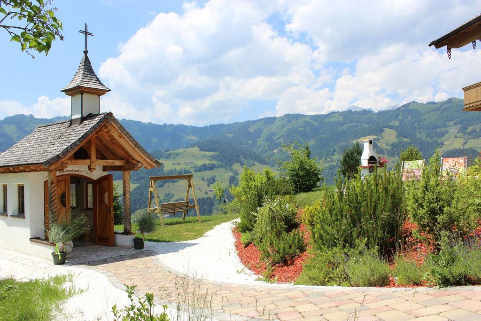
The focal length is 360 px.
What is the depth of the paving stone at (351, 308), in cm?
393.6
